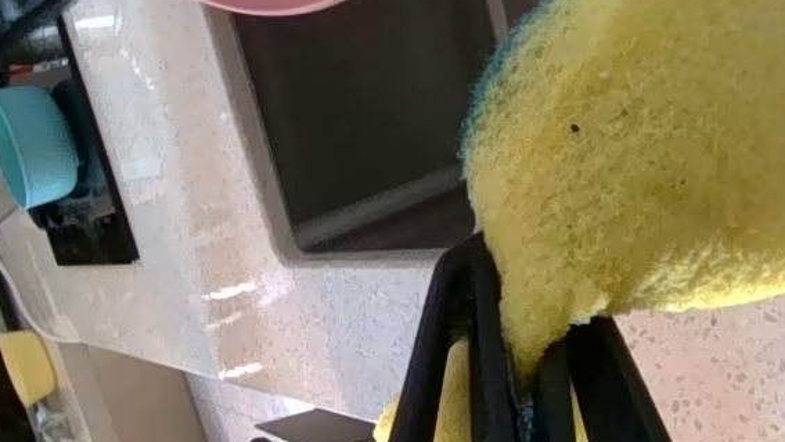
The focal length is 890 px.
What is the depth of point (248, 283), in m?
0.633
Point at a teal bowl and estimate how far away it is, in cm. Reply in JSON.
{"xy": [25, 121], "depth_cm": 81.6}
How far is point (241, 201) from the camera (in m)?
0.598
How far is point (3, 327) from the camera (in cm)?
143.9
